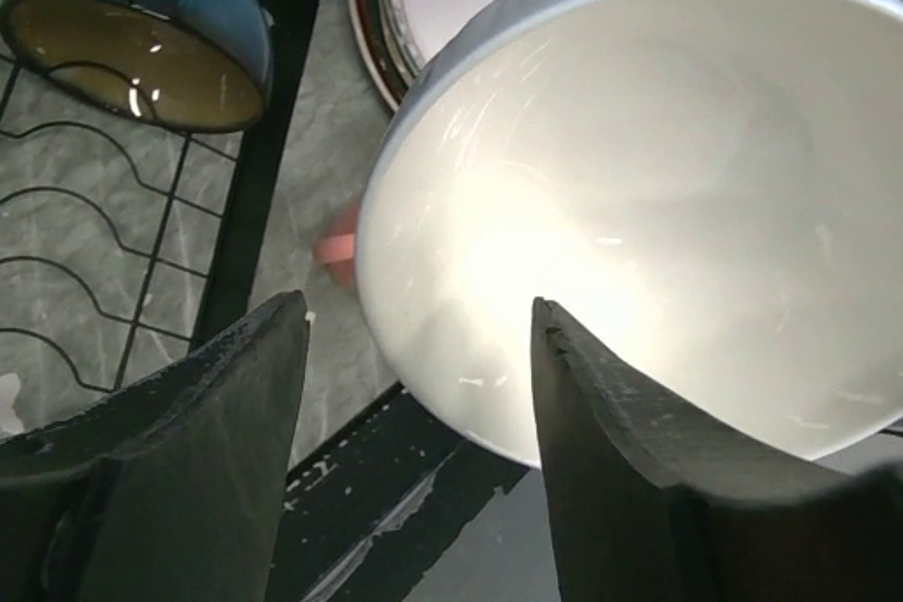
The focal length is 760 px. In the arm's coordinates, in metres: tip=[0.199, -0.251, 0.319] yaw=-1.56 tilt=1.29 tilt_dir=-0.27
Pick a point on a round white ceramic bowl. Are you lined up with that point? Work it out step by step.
Round white ceramic bowl: at (705, 150)
Going straight down, the gripper lands at: (413, 313)
Error right in the picture ≈ 0.032 m
Error up in the picture ≈ 0.031 m
Picture right, in the arm's axes = (cos(yaw), sin(yaw)) = (cos(-1.56), sin(-1.56)) = (0.011, -1.000)
Picture up, in the arm's axes = (-sin(yaw), cos(yaw)) = (1.000, 0.011)
Move = error right · picture right + error up · picture up = 0.032 · (0.011, -1.000) + 0.031 · (1.000, 0.011) = (0.031, -0.032) m
Target = tip + move = (0.199, -0.251) + (0.031, -0.032) = (0.230, -0.283) m
Distance to move = √(0.031² + (-0.032)²) = 0.045 m
Lined up (within 0.02 m)? 0.045 ≥ 0.02, so no
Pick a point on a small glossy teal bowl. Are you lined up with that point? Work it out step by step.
Small glossy teal bowl: at (132, 18)
Going straight down, the gripper lands at: (413, 313)
Error right in the picture ≈ -0.003 m
Error up in the picture ≈ 0.144 m
Picture right, in the arm's axes = (cos(yaw), sin(yaw)) = (cos(-1.56), sin(-1.56)) = (0.011, -1.000)
Picture up, in the arm's axes = (-sin(yaw), cos(yaw)) = (1.000, 0.011)
Move = error right · picture right + error up · picture up = -0.003 · (0.011, -1.000) + 0.144 · (1.000, 0.011) = (0.144, 0.005) m
Target = tip + move = (0.199, -0.251) + (0.144, 0.005) = (0.343, -0.246) m
Distance to move = √(0.144² + 0.005²) = 0.144 m
Lined up (within 0.02 m)? 0.144 ≥ 0.02, so no
